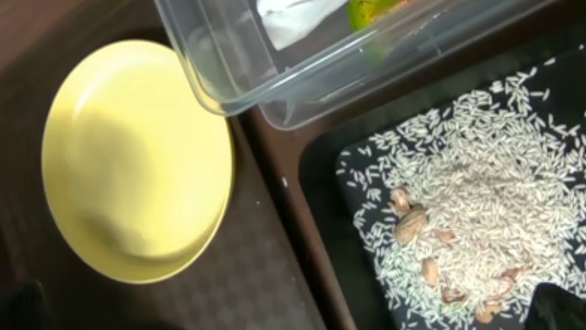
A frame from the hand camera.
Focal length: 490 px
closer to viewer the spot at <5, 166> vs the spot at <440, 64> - the spot at <440, 64>
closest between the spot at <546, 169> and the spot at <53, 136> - the spot at <546, 169>
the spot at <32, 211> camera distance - 438 mm
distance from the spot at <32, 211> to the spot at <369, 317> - 318 mm
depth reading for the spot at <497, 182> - 282 mm
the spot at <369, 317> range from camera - 314 mm
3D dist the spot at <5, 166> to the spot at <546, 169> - 449 mm
